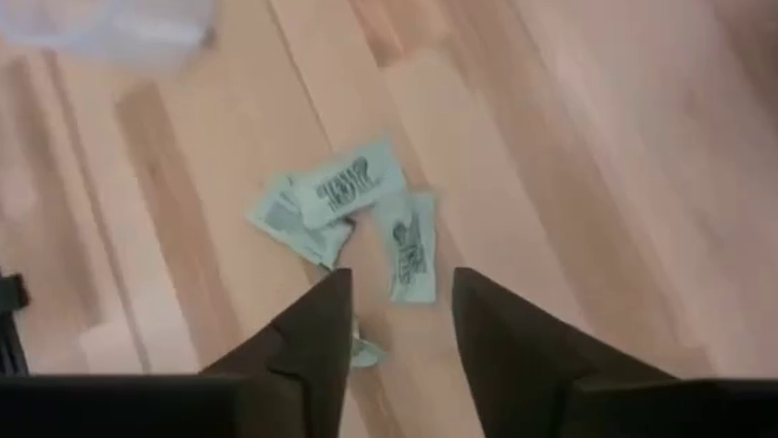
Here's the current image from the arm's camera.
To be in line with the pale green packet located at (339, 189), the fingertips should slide 1 inch to the left.
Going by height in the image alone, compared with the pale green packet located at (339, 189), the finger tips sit lower.
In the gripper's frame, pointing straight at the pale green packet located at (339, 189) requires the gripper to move down.
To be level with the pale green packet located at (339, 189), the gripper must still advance 6 inches.
